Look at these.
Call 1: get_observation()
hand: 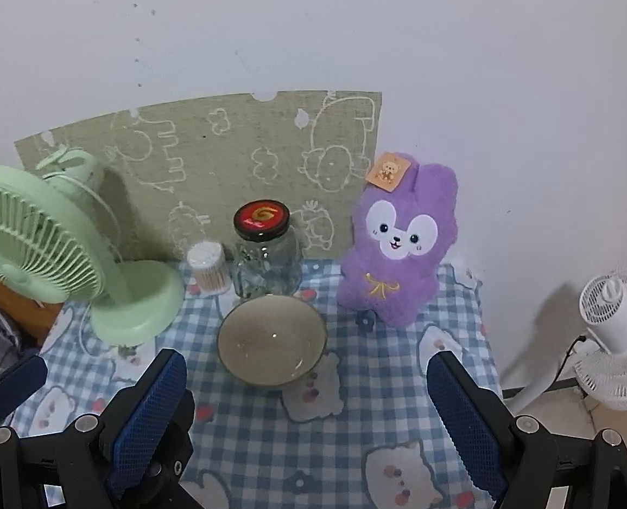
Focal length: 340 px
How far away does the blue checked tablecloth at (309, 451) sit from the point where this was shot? 33.3cm.
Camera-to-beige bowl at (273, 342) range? 41.0cm.
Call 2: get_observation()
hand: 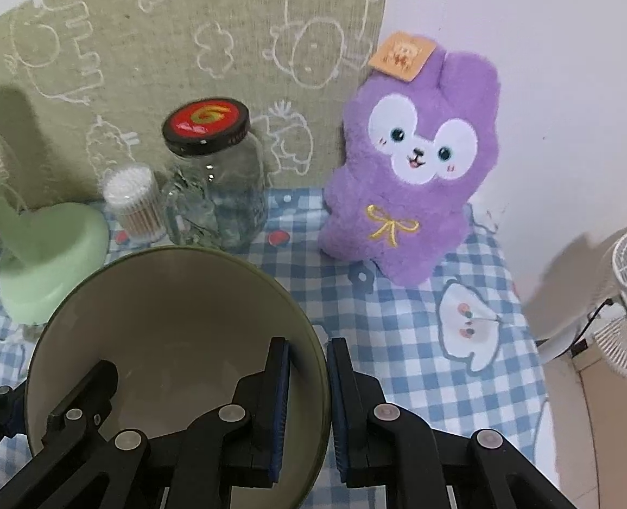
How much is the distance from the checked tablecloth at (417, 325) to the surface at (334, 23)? 28.1cm.
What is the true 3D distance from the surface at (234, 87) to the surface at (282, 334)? 25.2cm.
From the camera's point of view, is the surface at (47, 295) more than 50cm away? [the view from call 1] No.
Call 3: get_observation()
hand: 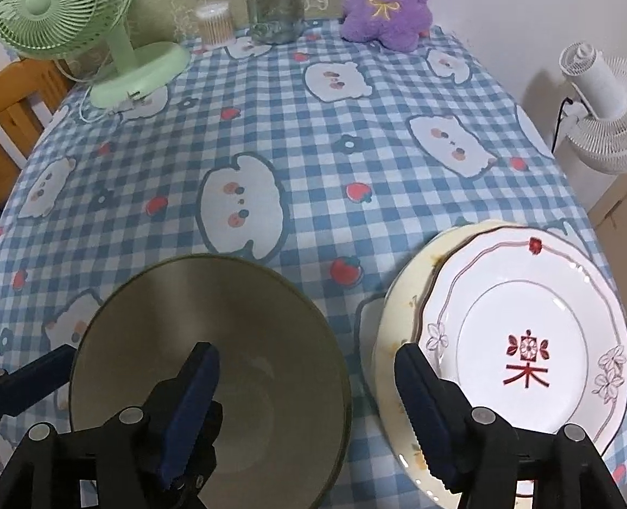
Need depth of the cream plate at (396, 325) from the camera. 18.6cm.
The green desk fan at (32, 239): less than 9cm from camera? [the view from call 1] No.
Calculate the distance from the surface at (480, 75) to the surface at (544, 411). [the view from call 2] 30.6cm.
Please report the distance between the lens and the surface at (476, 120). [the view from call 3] 34.7cm.
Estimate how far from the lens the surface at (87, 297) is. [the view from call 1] 33.7cm.
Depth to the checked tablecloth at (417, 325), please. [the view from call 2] 29.5cm.
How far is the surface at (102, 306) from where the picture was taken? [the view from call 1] 46.1cm.
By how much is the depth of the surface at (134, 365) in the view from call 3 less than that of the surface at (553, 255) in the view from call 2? 38.5cm.
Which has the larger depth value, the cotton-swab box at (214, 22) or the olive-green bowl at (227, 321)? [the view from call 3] The cotton-swab box.
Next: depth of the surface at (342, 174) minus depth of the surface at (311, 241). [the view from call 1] -8.1cm.
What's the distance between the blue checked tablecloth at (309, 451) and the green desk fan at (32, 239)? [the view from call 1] 36.7cm.
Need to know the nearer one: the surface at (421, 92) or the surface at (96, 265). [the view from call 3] The surface at (96, 265).
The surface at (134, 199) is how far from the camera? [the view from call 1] 47.4cm.
